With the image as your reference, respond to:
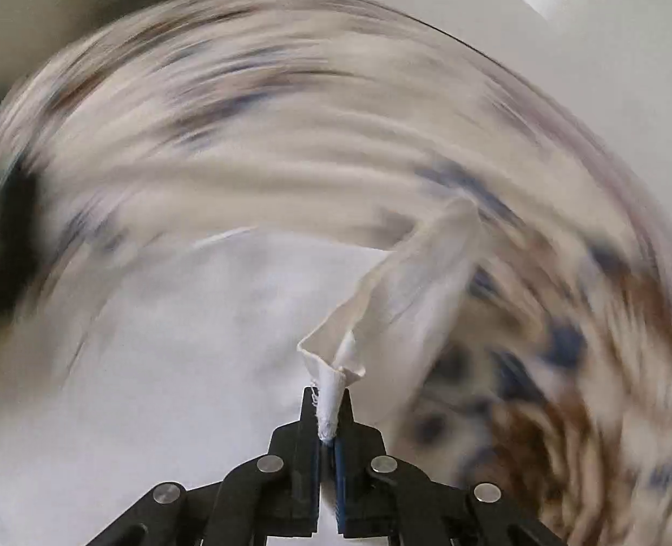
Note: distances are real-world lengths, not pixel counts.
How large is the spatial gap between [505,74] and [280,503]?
356mm

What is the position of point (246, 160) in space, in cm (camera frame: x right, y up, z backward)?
(-4.9, 6.4, -17.6)

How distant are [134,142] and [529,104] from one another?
0.31m

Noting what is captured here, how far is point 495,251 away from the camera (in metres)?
0.15

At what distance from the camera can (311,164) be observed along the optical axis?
6.91 inches

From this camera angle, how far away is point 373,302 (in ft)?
0.39

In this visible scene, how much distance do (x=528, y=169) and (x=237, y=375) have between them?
0.679 ft

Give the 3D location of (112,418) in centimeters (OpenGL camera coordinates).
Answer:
(-9.9, -6.2, -11.2)

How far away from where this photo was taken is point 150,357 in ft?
0.42

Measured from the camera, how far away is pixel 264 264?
0.492 ft

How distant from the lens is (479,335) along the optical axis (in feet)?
0.45

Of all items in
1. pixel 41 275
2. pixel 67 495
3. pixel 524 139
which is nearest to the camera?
pixel 67 495

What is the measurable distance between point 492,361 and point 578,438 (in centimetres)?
5.9

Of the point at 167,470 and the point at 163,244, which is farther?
the point at 163,244

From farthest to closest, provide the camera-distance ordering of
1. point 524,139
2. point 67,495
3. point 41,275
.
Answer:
point 524,139, point 41,275, point 67,495

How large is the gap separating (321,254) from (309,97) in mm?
127

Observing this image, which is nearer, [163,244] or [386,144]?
[163,244]

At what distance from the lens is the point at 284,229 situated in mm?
159

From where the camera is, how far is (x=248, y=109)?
0.20 m

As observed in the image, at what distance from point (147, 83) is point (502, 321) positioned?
33.3 centimetres

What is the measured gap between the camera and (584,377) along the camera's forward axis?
120mm

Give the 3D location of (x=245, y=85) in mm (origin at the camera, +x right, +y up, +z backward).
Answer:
(-67, 145, -219)

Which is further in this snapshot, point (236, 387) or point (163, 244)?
point (163, 244)
